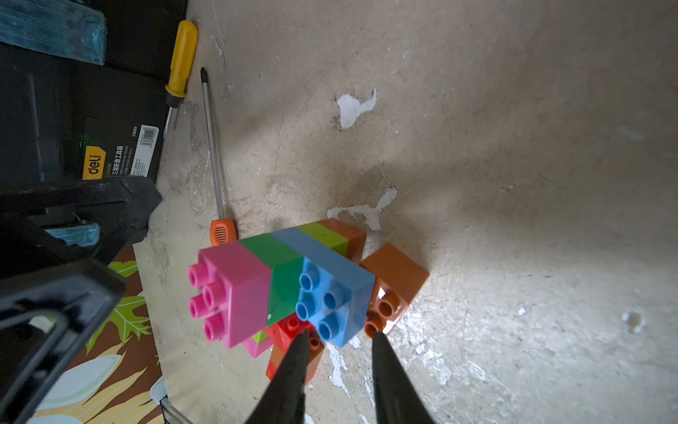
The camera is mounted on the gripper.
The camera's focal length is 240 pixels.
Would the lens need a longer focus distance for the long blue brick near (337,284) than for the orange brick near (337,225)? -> No.
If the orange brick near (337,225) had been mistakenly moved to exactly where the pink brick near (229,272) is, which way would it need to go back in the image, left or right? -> Right.
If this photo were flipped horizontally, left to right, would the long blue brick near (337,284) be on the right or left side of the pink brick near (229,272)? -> Left.
